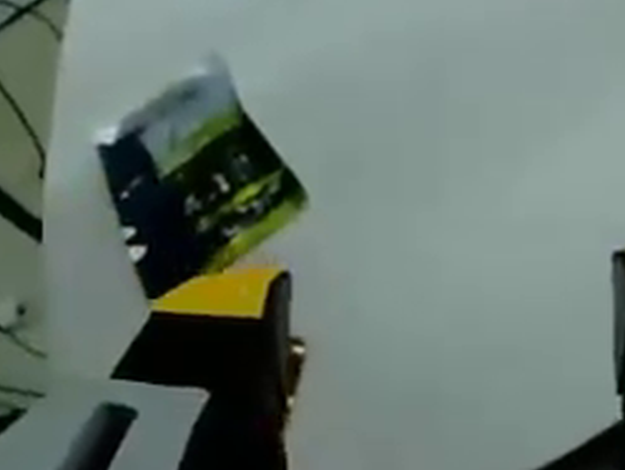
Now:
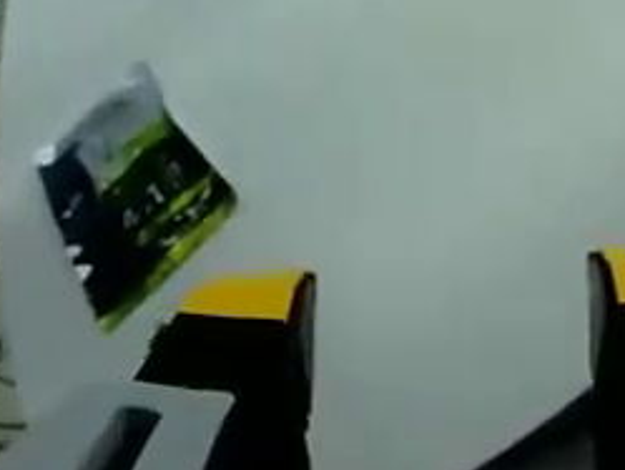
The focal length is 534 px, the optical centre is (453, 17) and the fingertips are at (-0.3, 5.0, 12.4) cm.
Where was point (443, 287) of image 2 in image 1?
[494, 296]
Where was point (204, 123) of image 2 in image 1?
[274, 117]
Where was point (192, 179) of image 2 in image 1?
[260, 173]
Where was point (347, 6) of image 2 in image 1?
[426, 16]
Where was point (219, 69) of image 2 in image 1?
[290, 65]
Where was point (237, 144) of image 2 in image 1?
[308, 141]
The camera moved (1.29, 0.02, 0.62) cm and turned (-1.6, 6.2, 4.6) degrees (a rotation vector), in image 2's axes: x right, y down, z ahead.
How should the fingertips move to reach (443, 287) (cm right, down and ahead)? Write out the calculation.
Same point in image 1: (494, 296)
Lens distortion: too large to triangulate
Estimated depth: about 20.6 cm
Right of the camera: about -0.5 cm
Down from the camera: about 11.5 cm
From the fingertips = (right, down, depth) - fingertips = (-0.5, 11.5, 20.6) - (-0.3, 5.0, 12.4) = (-0.2, 6.5, 8.2) cm
Is that point where the fingertips would close? no
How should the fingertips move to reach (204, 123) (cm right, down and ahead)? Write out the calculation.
Same point in image 1: (274, 117)
Lens distortion: too large to triangulate
Estimated depth: about 28.9 cm
Right of the camera: about -14.9 cm
Down from the camera: about 6.3 cm
From the fingertips = (right, down, depth) - fingertips = (-14.9, 6.3, 28.9) - (-0.3, 5.0, 12.4) = (-14.6, 1.3, 16.5) cm
Is that point where the fingertips would close? no
